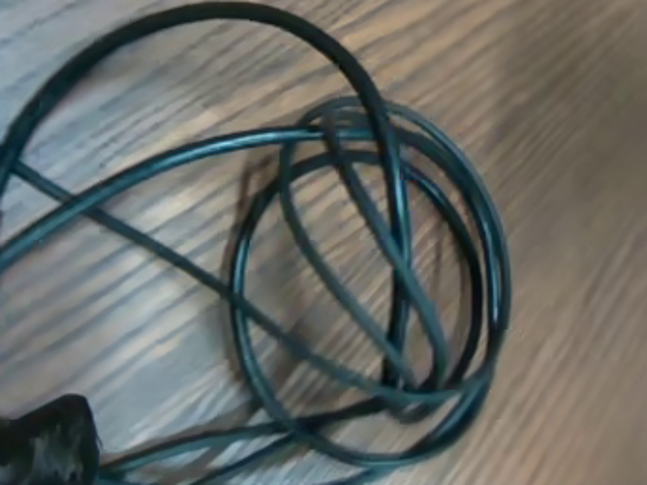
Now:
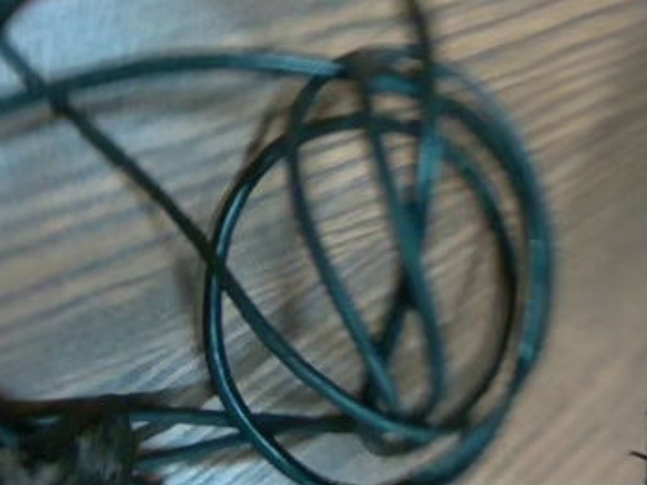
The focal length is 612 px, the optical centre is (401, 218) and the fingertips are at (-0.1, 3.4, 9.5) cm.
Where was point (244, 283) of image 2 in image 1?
[264, 310]
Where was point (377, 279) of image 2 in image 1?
[369, 280]
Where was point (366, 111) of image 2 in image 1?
[332, 152]
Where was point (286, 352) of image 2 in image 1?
[312, 356]
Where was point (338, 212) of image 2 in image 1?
[325, 235]
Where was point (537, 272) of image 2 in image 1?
[491, 248]
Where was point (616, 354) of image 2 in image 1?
[568, 298]
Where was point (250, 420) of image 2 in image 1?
[291, 423]
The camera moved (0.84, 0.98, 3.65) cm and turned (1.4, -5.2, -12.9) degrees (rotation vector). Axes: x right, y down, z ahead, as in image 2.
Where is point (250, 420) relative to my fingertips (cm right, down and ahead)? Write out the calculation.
Match in image 1: (291, 423)
Lens distortion: small
Corrected for the turn = (291, 423) rotated by (-1.4, 5.2, 12.9) degrees = (302, 413)
Disparity in x = 302 - 250 = 52 px
Pixels from centre = 302 - 401 = -99 px
Depth = (focal length · move right - pixels from centre · move ahead) / disparity = (612 · 0.84 - (-99) · 3.65) / 52 = (514.08 - (-361.35)) / 52 = 875.43 / 52 = 16.8 cm
Right of the camera = (x - centre x) · depth / focal length = (250 - 401) · 16.8 / 612 = -4.1 cm
Down from the camera = (y - centre y) · depth / focal length = (420 - 218) · 16.8 / 612 = 5.5 cm
Offset = (right, down, depth) - fingertips = (-4.1, 5.5, 16.8) - (-0.1, 3.4, 9.5) = (-4.0, 2.1, 7.3) cm
Between the fingers? no
